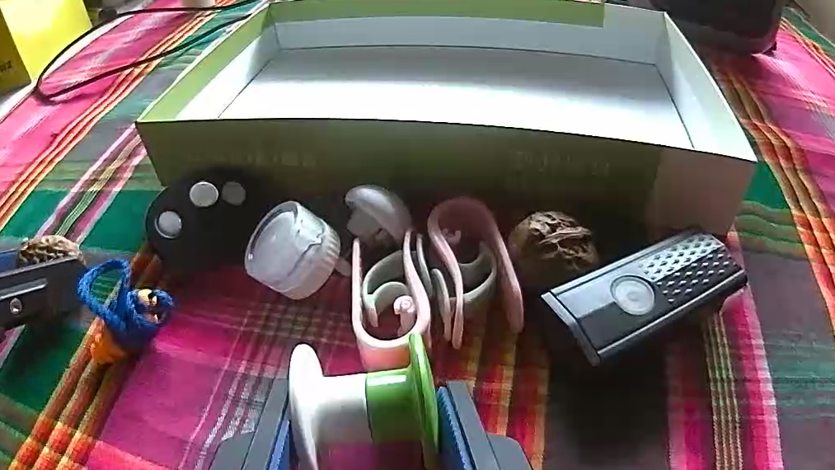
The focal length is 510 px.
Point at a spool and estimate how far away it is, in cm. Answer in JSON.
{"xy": [388, 405], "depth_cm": 10.7}
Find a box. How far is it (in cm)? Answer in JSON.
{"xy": [521, 103], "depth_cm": 22.7}
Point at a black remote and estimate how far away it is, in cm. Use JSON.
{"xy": [612, 307], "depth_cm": 12.0}
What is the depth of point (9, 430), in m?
0.141
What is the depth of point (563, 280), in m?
0.134
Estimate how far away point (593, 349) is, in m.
0.114
